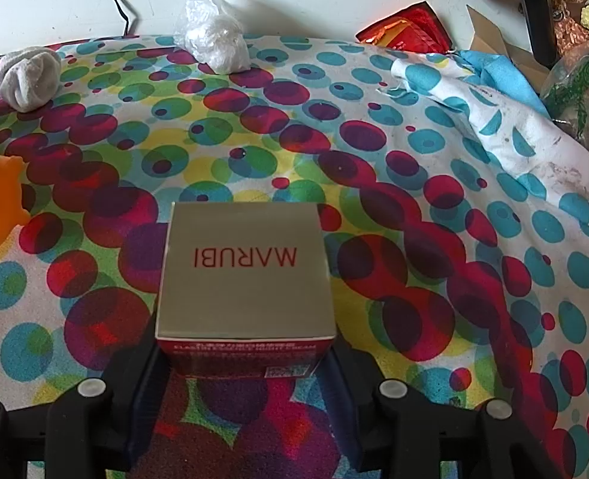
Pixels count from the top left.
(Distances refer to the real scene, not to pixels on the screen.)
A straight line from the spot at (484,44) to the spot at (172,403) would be 38.2 cm long.
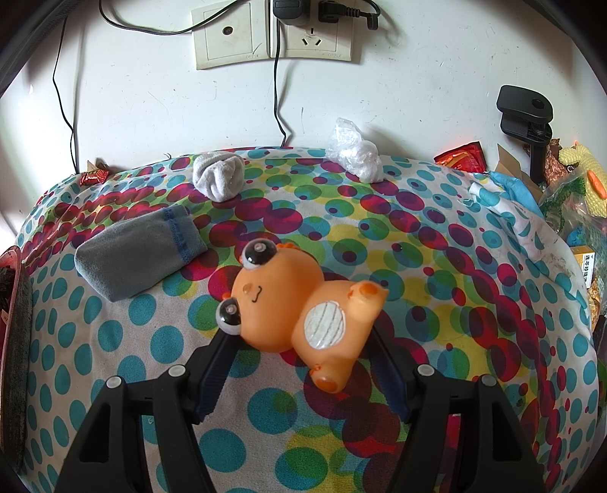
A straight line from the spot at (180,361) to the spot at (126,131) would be 32.3 cm long.
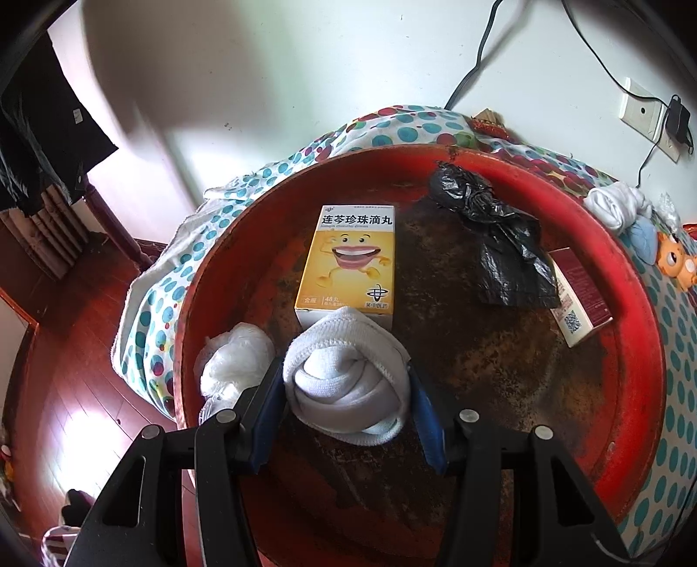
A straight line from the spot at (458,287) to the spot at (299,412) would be 12.9 cm long.
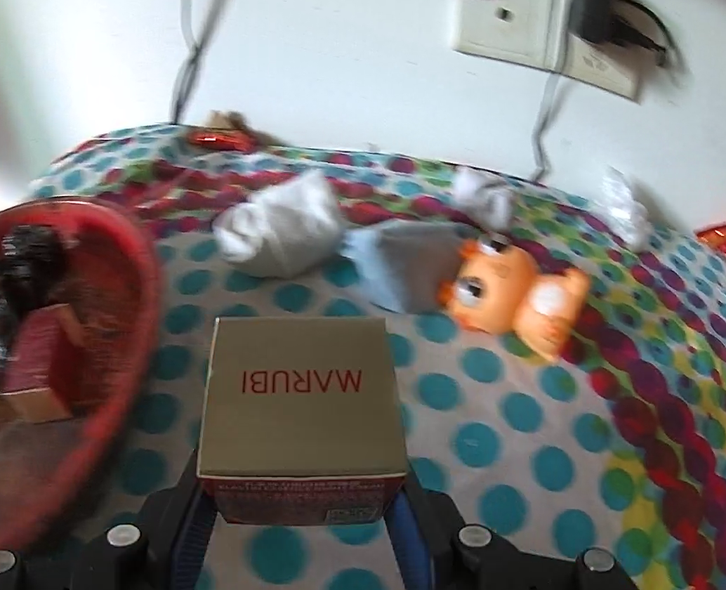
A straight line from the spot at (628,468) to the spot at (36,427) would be 31.7 cm long.
